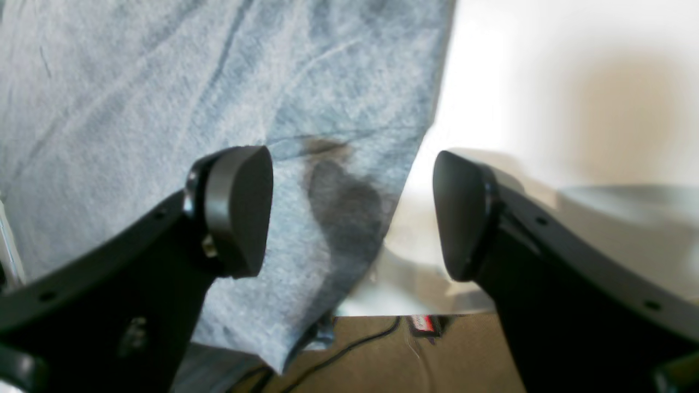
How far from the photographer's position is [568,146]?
8.7 cm

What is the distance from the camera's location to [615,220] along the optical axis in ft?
0.28

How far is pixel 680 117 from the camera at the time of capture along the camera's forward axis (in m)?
0.07

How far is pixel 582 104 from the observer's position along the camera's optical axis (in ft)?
0.27

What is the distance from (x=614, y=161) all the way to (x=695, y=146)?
0.055ft

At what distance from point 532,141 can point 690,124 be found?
35 millimetres

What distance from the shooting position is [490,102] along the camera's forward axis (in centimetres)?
9.3

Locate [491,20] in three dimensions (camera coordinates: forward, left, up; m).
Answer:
(0.087, -0.041, 0.052)

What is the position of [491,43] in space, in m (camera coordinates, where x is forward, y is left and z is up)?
(0.089, -0.042, 0.046)

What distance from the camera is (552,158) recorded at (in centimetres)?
9.0

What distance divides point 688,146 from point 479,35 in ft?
0.20

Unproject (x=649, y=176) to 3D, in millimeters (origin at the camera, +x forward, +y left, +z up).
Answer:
(80, -81, 6)

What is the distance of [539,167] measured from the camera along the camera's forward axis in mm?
92

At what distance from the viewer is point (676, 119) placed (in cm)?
7.5

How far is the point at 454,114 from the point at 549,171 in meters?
0.03

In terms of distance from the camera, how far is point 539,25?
0.08 metres
